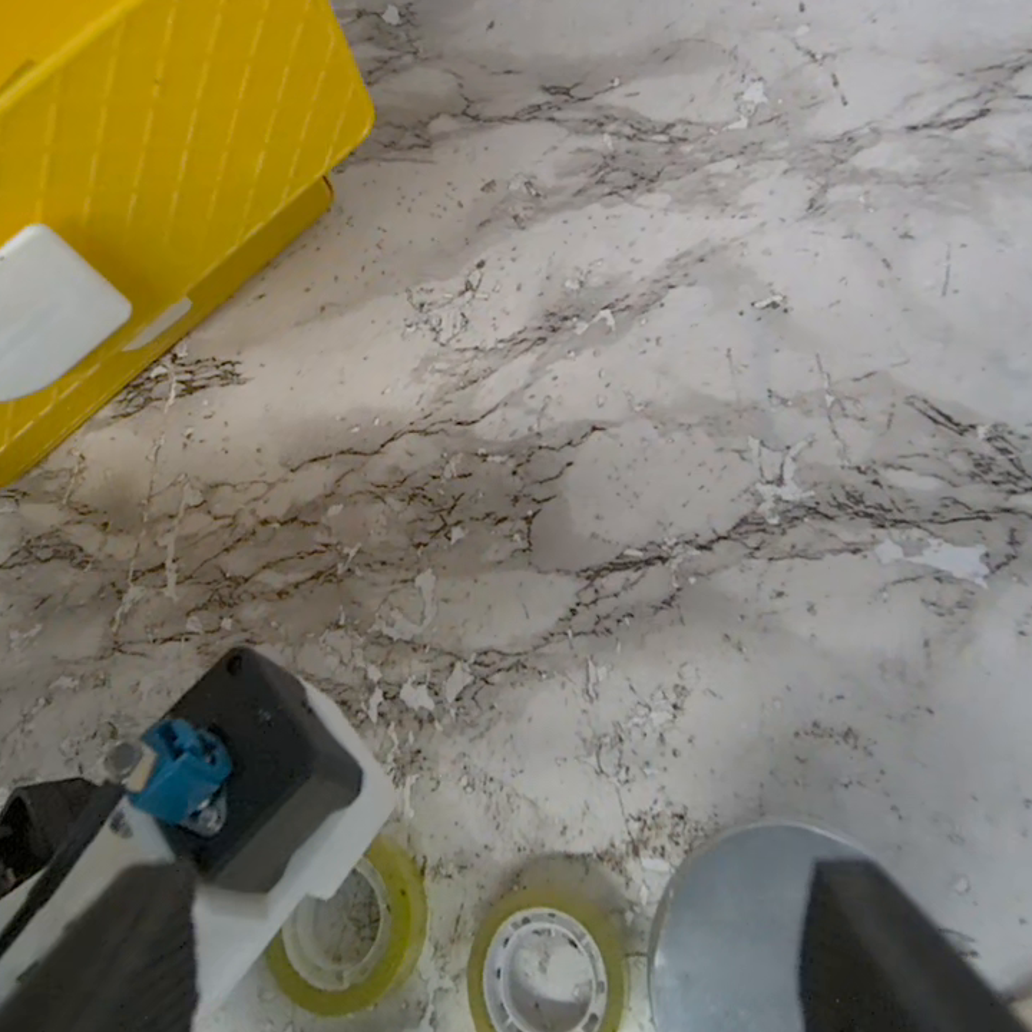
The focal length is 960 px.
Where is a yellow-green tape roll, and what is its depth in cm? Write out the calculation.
Position in the image: (353, 936)
Edges: (289, 996), (422, 882)
Size in the image = sqrt((422 - 289)^2 + (996 - 882)^2) = 175 px
True size ≈ 5.1 cm
Depth = focal length * true size / size in the image = 960 * 5.1 / 175 = 28.0 cm
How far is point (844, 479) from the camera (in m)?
0.326
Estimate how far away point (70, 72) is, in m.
0.179
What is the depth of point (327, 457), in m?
0.376
